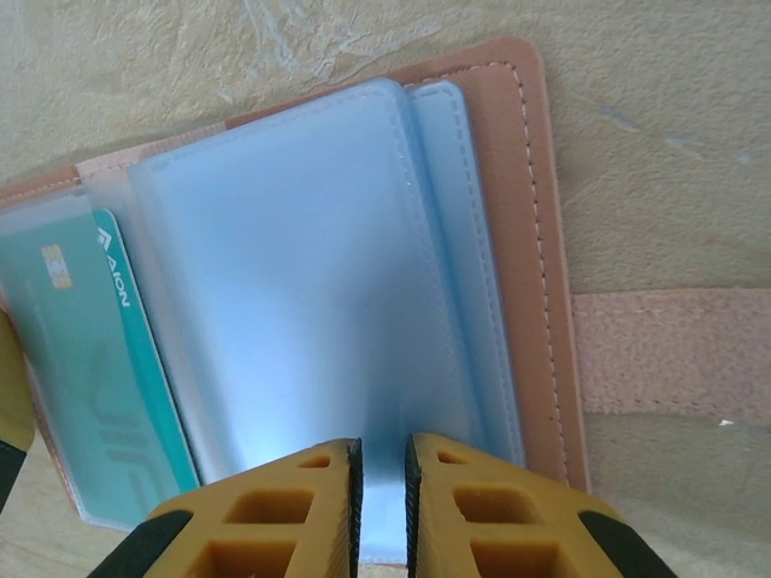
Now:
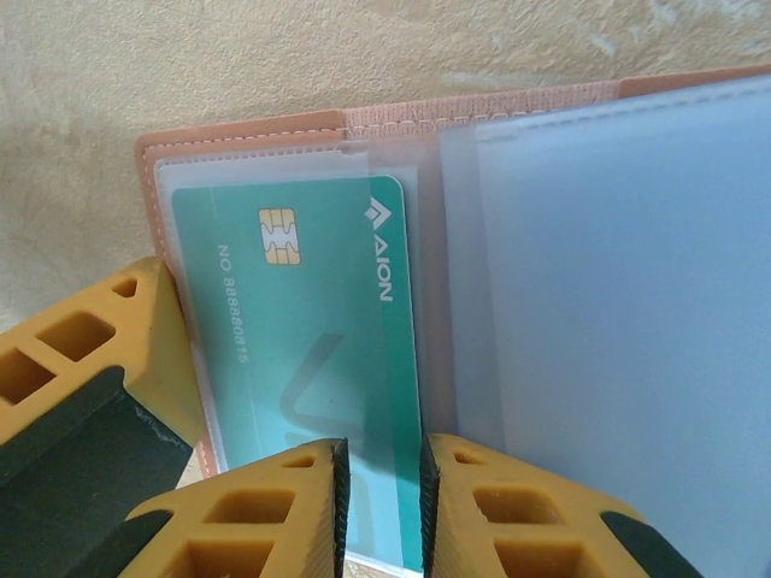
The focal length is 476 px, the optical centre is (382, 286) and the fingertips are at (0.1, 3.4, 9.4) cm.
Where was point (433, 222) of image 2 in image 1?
[145, 240]
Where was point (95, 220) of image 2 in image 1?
out of view
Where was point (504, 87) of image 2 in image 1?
[178, 134]
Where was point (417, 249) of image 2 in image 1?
[136, 261]
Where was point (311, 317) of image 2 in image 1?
[88, 329]
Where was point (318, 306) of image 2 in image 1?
[90, 319]
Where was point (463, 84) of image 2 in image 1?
[155, 134]
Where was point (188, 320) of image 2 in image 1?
[21, 344]
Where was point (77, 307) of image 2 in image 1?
out of view
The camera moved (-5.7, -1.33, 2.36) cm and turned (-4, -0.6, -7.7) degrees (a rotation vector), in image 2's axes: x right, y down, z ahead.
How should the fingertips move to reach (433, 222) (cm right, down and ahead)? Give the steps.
In image 1: (145, 240)
Lens distortion: small
Without the rotation = (145, 240) rotated by (4, 0.6, 7.7) degrees = (159, 175)
Disparity in x = 159 - 433 = -274 px
Pixels from centre = 159 - 382 = -223 px
Depth = (focal length × move right - pixels from centre × move ahead) / disparity = (476 × (-5.7) - (-223) × 2.36) / (-274) = (-2713.2 - (-526.28)) / (-274) = -2186.92 / (-274) = 8.0 cm
Right of the camera = (x - centre x) × depth / focal length = (433 - 382) × 8.0 / 476 = 0.9 cm
Down from the camera = (y - centre y) × depth / focal length = (222 - 286) × 8.0 / 476 = -1.1 cm
Offset = (right, down, depth) - fingertips = (0.9, -1.1, 8.0) - (0.1, 3.4, 9.4) = (0.8, -4.5, -1.4) cm
Between the fingers? no
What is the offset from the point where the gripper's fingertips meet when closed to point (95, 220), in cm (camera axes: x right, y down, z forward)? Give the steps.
In image 1: out of view, so can't triangulate
Depth by eye ≈ 12.8 cm
Right of the camera = (x - centre x) × depth / focal length = (95 - 382) × 12.8 / 476 = -7.7 cm
Down from the camera = (y - centre y) × depth / focal length = (220 - 286) × 12.8 / 476 = -1.8 cm
Offset = (right, down, depth) - fingertips = (-7.7, -1.8, 12.8) - (0.1, 3.4, 9.4) = (-7.8, -5.2, 3.4) cm
Between the fingers? no
